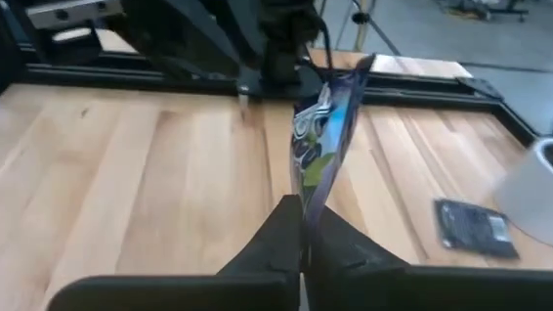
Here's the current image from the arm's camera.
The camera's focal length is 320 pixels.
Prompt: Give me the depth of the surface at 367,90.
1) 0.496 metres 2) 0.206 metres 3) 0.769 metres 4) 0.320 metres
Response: 1)

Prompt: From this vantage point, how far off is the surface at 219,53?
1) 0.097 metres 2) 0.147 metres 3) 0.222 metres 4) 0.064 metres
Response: 2)

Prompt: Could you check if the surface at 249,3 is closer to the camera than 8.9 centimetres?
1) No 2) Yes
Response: 1)

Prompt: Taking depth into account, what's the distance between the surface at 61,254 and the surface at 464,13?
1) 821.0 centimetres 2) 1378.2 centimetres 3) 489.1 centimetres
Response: 3)

